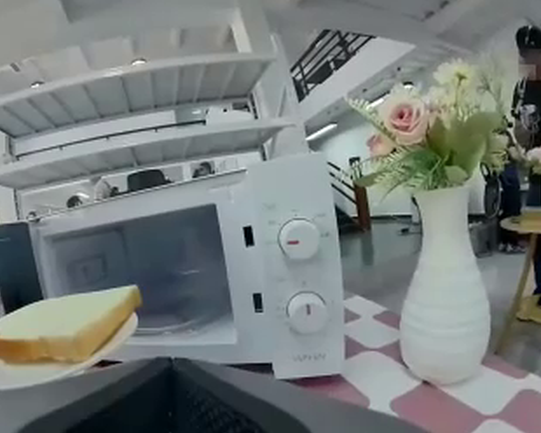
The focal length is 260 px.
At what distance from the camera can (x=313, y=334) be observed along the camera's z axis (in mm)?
271

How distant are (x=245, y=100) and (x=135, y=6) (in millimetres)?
1211

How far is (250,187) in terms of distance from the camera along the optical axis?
0.883 ft

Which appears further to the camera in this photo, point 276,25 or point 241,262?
point 276,25

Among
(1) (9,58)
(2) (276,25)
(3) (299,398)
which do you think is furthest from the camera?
(2) (276,25)

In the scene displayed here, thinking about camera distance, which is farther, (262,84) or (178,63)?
(262,84)

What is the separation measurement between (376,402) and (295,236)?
19.2 centimetres

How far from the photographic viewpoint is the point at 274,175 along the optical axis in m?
0.267

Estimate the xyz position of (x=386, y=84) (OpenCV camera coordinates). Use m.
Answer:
(1.915, -2.028, 4.083)

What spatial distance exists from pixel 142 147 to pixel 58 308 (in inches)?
52.00

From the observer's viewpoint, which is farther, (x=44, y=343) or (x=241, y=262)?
(x=241, y=262)

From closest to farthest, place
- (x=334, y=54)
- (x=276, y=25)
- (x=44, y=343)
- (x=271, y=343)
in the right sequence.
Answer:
1. (x=44, y=343)
2. (x=271, y=343)
3. (x=276, y=25)
4. (x=334, y=54)

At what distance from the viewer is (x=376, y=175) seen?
0.971 feet

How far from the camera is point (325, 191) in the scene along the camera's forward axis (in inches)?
10.54

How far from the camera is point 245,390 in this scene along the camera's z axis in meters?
0.077

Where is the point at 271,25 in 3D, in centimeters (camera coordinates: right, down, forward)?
(11.0, -169.8, 216.0)

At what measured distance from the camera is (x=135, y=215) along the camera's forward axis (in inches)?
11.66

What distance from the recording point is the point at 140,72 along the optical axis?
4.075ft

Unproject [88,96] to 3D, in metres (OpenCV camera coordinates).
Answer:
(-1.056, -0.771, 1.276)

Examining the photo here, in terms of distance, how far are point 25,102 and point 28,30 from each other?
1011mm

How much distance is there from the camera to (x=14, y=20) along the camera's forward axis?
1.170 m

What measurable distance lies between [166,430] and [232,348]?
231 millimetres

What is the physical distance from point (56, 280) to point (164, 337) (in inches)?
7.87
